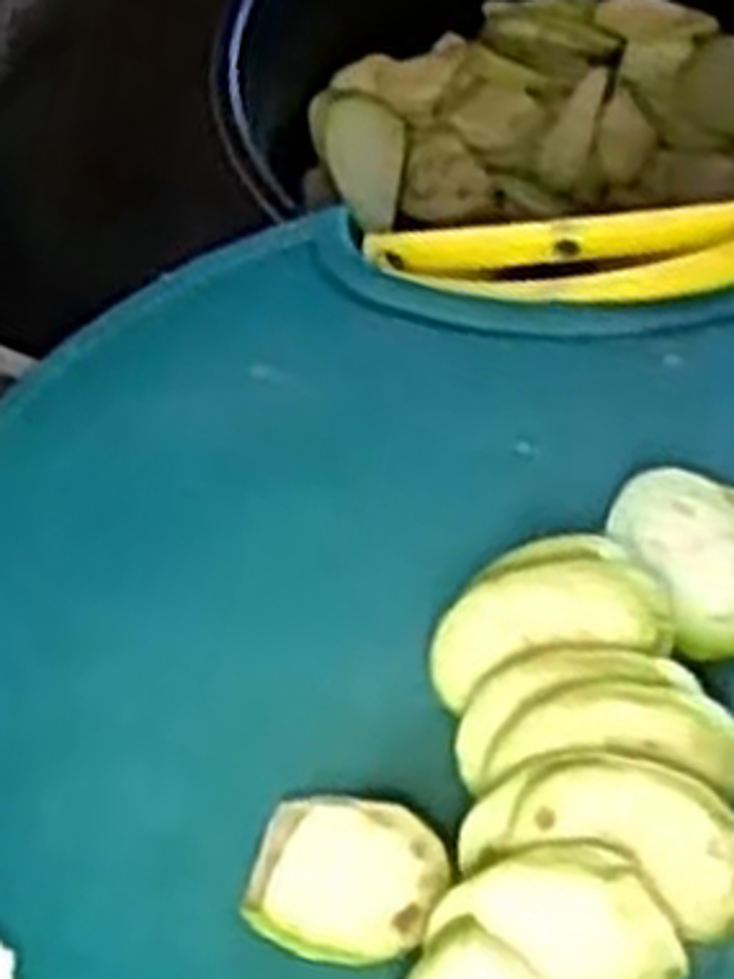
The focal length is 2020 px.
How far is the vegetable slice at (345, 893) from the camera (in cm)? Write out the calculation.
Endpoints: (247, 881), (451, 881)
Actual size: about 4.7 cm
Size in pixels = 451 - 247 = 204 px
Distance from the camera = focal length * actual size / size in pixels = 2020 * 4.7 / 204 = 46.5 cm
